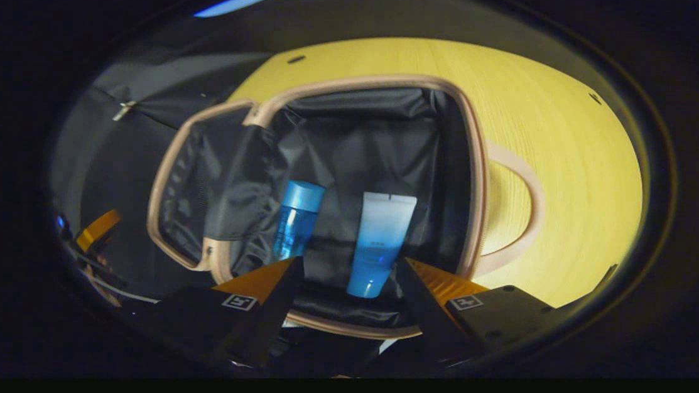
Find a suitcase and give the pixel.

<470, 149>

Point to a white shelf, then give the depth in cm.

not in this picture

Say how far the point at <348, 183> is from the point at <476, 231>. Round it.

~16 centimeters

